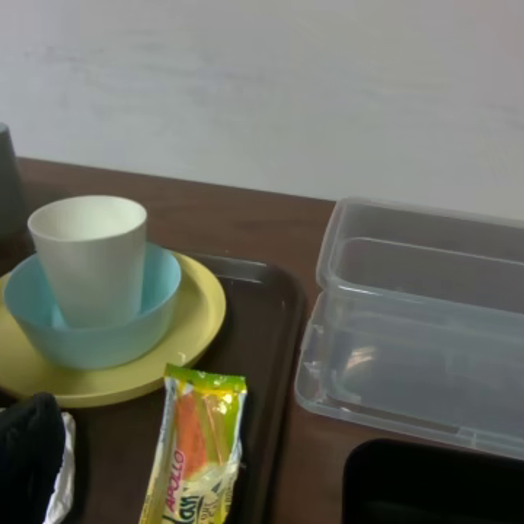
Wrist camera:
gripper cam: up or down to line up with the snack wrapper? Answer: Go down.
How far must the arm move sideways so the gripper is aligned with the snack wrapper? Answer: That's 0.05 m to the left.
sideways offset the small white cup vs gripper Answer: My estimate is 0.14 m to the left.
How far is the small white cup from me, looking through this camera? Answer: Roughly 0.34 m from the viewpoint.
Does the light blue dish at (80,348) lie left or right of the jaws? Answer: Left, no doubt.
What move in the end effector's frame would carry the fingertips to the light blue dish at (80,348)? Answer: Go 0.13 m to the left, 0.11 m down and 0.18 m forward.
